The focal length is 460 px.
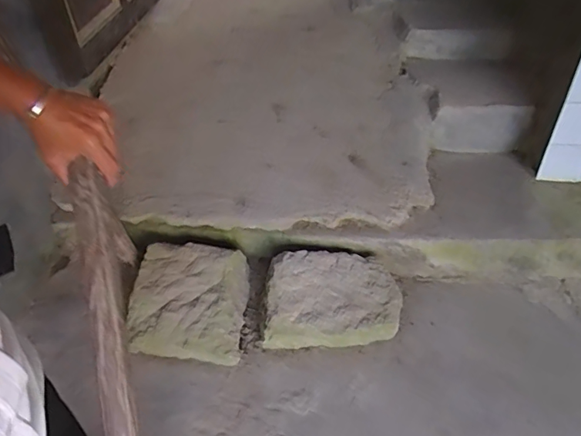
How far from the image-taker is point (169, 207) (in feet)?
4.99

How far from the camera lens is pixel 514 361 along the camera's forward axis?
4.313ft

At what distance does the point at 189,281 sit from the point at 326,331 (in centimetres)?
42.6

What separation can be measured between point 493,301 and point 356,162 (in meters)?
0.63

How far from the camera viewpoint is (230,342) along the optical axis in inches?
50.92

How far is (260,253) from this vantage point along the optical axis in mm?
1508

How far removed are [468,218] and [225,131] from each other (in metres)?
0.97

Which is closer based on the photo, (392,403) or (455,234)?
(392,403)

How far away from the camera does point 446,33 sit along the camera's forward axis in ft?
6.55

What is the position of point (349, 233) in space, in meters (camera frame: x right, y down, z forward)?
(0.191, 0.050, 1.492)

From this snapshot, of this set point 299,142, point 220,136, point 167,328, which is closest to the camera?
point 167,328

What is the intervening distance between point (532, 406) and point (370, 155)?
88.3 cm

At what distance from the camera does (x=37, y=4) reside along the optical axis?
139.4 centimetres

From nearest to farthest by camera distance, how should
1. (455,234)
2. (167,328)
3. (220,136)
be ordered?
(167,328)
(455,234)
(220,136)

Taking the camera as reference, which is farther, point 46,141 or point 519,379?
point 519,379

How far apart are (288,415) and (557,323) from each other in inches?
33.94

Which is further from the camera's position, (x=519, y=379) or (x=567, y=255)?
(x=567, y=255)

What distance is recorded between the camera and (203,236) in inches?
58.30

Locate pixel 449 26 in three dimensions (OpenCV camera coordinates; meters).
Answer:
(0.684, -0.822, 1.988)

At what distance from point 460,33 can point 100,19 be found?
1.43 m

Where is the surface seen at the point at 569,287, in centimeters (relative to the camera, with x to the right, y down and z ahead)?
(91.3, 22.6, 151.4)

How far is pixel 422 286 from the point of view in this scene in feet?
4.92

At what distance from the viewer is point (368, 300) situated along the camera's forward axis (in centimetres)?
133.8
